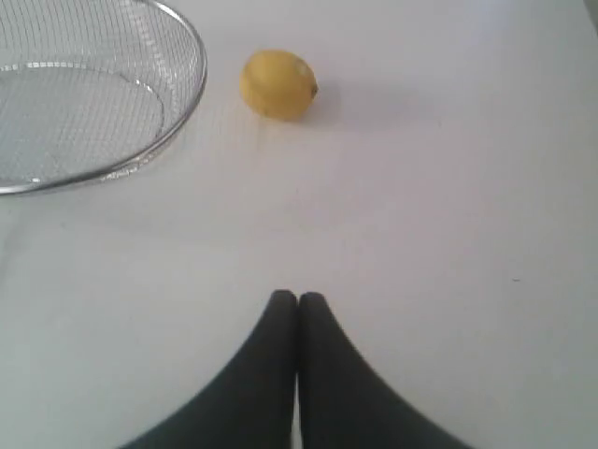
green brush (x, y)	Not in the image
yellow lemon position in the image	(277, 84)
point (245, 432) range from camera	61 mm
